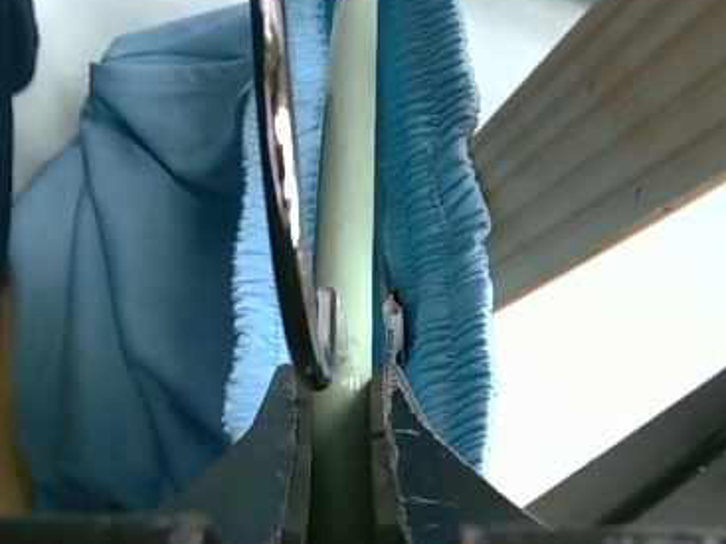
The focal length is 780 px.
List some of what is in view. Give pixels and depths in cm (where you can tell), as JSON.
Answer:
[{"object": "pale bar", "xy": [349, 109], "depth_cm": 16.1}, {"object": "blue waistband", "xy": [428, 129]}]

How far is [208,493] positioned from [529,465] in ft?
1.301

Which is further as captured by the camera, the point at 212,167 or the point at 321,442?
the point at 212,167

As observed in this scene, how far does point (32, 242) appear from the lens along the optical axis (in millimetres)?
397

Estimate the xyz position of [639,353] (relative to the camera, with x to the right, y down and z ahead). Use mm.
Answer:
(180, 53, 501)

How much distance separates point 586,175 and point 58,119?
1.110ft

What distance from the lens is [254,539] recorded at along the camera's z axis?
0.235ft

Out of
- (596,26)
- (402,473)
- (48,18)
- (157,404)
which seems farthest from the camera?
(48,18)

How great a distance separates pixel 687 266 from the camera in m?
0.535

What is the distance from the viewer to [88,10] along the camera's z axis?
1.507 ft

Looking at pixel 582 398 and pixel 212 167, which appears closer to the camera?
pixel 212 167

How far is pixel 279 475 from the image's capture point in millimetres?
91

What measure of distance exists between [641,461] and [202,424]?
0.905 feet

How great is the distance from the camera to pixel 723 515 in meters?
0.480

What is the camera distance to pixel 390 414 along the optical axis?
115 mm

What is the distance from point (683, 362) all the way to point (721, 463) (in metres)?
0.068

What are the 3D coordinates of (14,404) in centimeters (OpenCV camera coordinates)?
(-17.1, 6.5, 37.4)

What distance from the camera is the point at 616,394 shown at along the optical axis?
48.7cm
